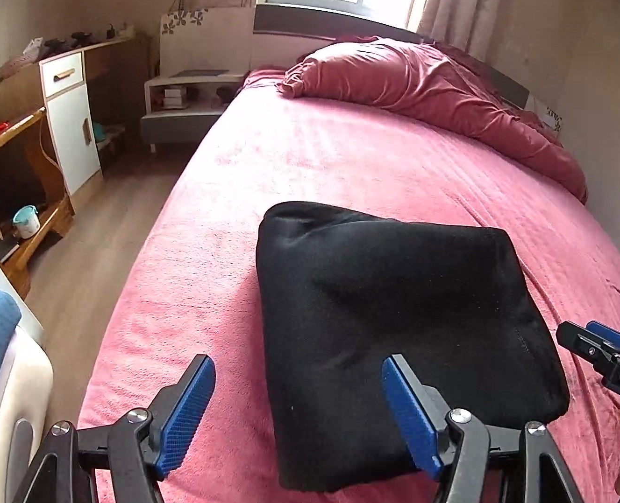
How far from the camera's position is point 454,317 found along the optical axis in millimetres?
194

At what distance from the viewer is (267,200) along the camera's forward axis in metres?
0.37

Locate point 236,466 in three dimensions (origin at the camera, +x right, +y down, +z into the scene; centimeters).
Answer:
(-4.8, 14.0, 14.6)

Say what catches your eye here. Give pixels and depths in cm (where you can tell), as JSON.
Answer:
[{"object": "crumpled dark pink duvet", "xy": [435, 89], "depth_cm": 83.2}, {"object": "white cabinet", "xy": [71, 126]}, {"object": "pink bed cover", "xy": [351, 164], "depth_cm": 48.5}]

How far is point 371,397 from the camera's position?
13.3 cm

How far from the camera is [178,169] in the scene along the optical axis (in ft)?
4.12

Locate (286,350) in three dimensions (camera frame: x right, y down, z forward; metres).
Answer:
(-0.013, 0.055, 0.154)

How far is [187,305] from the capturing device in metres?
0.23

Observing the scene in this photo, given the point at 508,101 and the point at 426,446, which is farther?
the point at 508,101

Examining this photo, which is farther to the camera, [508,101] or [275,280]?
[508,101]

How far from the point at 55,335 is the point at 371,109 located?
1177mm

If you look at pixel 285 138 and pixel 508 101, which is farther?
pixel 508 101

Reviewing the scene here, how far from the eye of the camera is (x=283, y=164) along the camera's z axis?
0.45 metres

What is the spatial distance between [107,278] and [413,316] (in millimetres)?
888

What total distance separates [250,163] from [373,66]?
662mm

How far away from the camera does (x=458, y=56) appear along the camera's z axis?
1.23 metres

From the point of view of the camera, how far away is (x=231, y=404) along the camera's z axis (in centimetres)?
17.9

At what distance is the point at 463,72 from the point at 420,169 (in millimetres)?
1034
